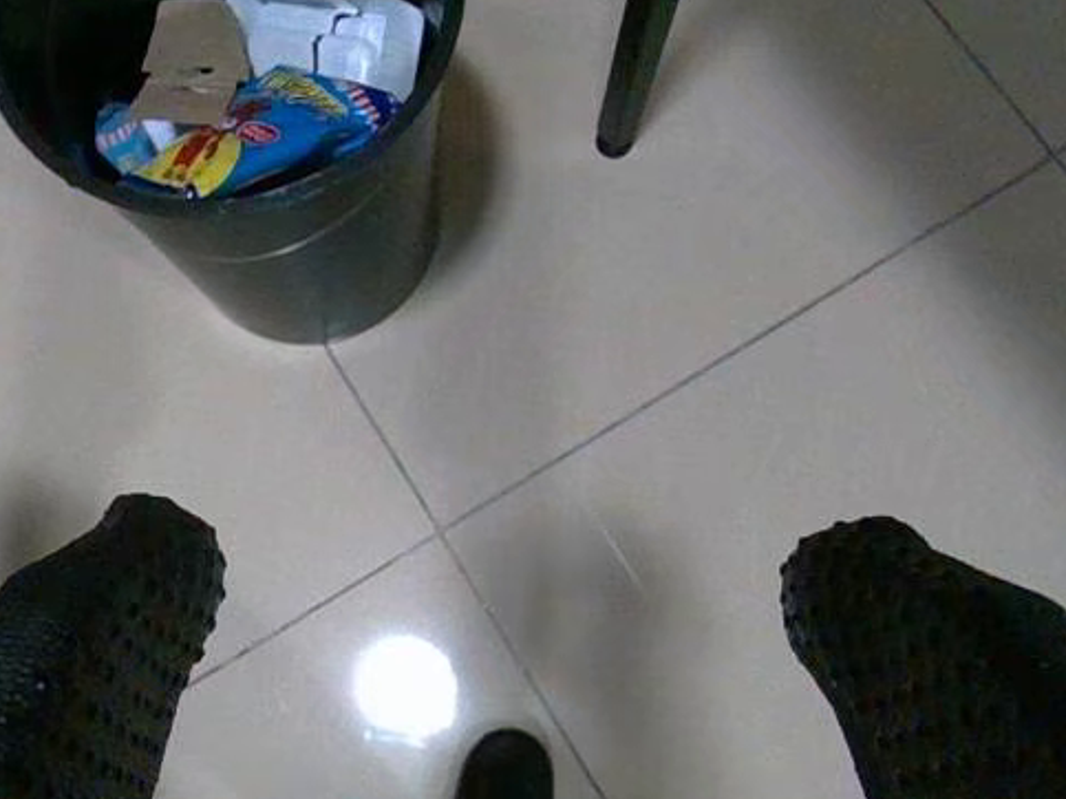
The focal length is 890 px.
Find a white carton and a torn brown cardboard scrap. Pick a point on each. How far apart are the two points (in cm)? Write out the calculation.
White carton: pixel (321, 23), depth: about 55.4 cm
Torn brown cardboard scrap: pixel (188, 49), depth: about 55.0 cm
Offset in the image plane: about 8.4 cm
Depth offset = 55.4 - 55.0 = 0.4 cm
Straight-line distance = sqrt(offset in the image plane^2 + depth offset^2) = sqrt(8.4^2 + 0.4^2) = 8.4 cm
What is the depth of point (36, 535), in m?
0.68
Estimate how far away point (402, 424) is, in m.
0.68
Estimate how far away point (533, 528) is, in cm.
66.4
